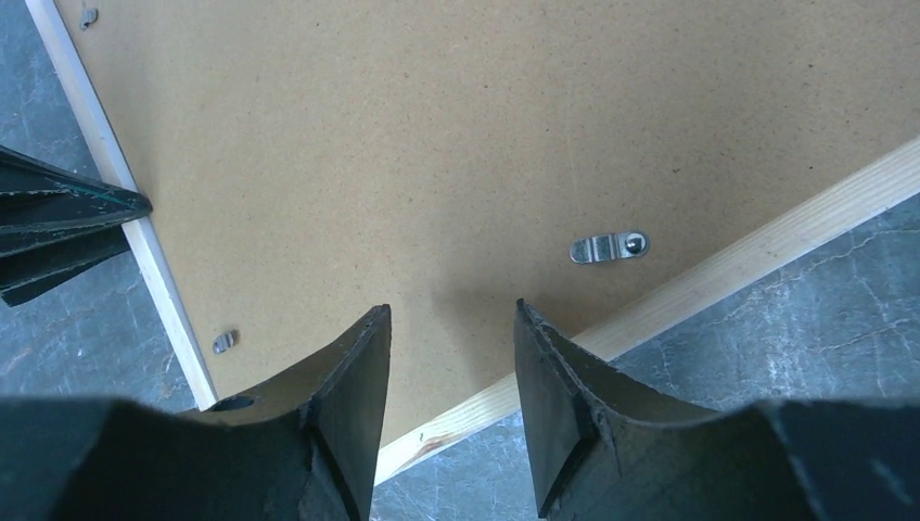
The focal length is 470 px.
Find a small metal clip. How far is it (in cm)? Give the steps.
Pixel: (611, 246)
Endpoints: (569, 253), (649, 241)
Apparent size = √((649 − 569)² + (253 − 241)²) = 81 px
Real size ≈ 2.4 cm
Depth = focal length × real size / apparent size = 470 × 2.4 / 81 = 13.9 cm
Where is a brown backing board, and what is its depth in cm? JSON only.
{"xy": [381, 149], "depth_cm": 18.9}
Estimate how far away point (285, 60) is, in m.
0.212
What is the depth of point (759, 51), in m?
0.124
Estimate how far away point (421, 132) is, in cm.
17.9
